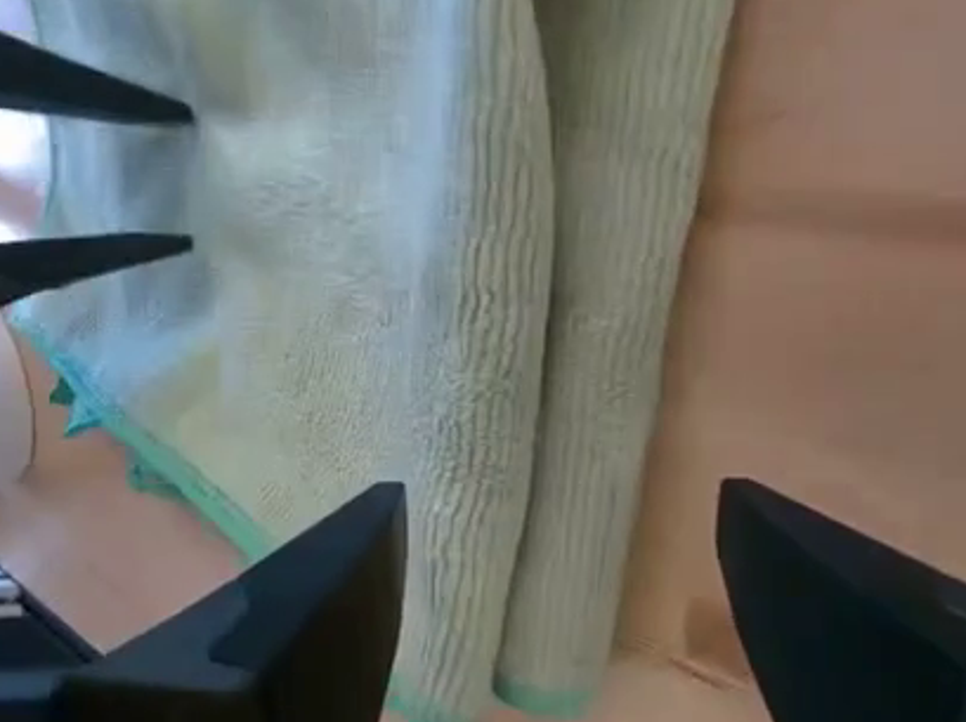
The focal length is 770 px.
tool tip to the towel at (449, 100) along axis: 3.7 cm.
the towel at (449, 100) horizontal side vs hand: Left.
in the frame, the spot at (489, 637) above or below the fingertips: Below.
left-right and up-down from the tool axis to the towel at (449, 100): Left: 1.8 cm, up: 5.5 cm.
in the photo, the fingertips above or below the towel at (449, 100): Below.
